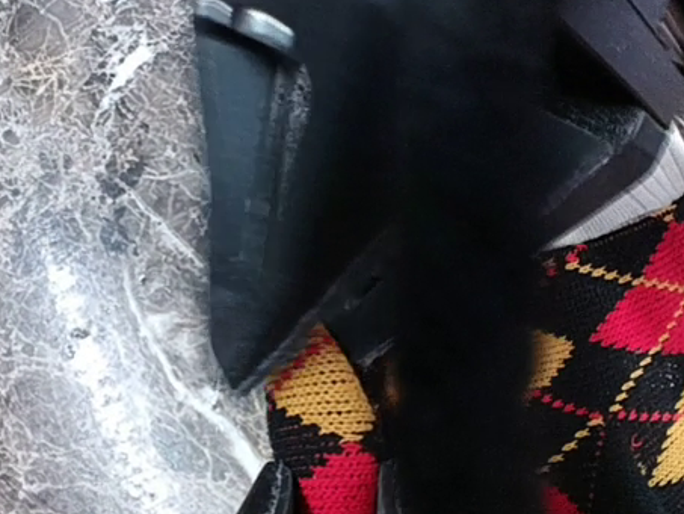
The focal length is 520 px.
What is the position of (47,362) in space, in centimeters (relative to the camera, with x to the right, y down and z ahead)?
(-7.2, 2.7, 11.1)

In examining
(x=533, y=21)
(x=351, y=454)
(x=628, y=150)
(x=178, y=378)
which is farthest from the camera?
(x=178, y=378)

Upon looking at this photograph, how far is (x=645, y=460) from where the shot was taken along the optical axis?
0.333 feet

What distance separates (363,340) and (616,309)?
0.193 feet

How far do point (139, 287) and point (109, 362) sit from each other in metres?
0.020

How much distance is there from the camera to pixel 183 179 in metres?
0.131

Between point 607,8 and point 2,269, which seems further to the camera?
point 2,269

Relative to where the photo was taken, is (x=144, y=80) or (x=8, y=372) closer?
(x=8, y=372)

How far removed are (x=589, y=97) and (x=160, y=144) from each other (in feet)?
0.358

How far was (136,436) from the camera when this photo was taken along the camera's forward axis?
0.107 m

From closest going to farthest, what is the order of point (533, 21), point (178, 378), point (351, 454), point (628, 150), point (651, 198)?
point (533, 21) → point (628, 150) → point (351, 454) → point (178, 378) → point (651, 198)

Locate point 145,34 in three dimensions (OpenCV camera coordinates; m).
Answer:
(-0.064, -0.072, 0.149)

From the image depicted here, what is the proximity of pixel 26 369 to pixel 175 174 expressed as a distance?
0.064m

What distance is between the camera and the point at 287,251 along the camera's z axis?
6.1 centimetres

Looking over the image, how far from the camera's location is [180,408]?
111mm

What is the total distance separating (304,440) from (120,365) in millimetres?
50

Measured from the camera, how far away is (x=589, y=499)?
0.082 meters

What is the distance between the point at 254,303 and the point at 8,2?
177mm

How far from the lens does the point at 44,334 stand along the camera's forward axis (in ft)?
0.373

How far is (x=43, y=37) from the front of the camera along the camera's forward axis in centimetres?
14.8

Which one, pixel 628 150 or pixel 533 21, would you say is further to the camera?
pixel 628 150

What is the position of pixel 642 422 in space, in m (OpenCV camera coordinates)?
(0.070, 0.040, 0.104)

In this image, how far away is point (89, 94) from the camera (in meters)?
0.140
